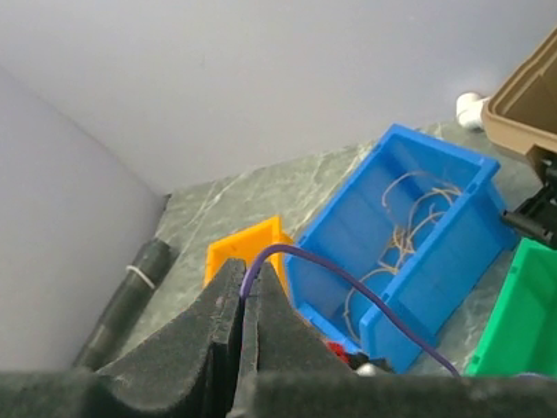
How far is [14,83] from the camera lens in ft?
3.148

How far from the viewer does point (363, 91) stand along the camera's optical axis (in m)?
0.809

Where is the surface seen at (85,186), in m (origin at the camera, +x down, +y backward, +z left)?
(-0.040, -1.039, 0.338)

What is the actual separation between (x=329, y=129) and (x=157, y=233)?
0.388m

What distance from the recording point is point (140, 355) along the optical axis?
0.086m

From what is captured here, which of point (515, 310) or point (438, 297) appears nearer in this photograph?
point (515, 310)

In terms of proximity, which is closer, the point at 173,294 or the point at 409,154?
the point at 409,154

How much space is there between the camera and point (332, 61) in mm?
779

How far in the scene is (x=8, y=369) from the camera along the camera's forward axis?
0.881m

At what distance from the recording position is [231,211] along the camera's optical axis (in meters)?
0.981

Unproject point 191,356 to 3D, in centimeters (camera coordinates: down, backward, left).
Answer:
(2.1, -8.3, 1.2)

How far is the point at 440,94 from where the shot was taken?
0.779 m

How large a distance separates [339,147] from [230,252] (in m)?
0.239

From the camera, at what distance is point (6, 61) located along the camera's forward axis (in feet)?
3.093

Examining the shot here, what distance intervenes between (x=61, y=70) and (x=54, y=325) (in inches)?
15.89

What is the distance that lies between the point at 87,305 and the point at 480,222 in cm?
68.0

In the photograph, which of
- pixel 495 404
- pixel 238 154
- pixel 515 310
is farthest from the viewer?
pixel 238 154

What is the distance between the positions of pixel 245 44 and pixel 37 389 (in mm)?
793

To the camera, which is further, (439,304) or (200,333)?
(439,304)

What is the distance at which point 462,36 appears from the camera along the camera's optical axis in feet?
2.288

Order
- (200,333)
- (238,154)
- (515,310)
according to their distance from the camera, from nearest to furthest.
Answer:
1. (200,333)
2. (515,310)
3. (238,154)

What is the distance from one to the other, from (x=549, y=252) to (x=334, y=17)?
37.4cm

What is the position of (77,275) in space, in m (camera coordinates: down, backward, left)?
(0.111, -0.997, 0.337)
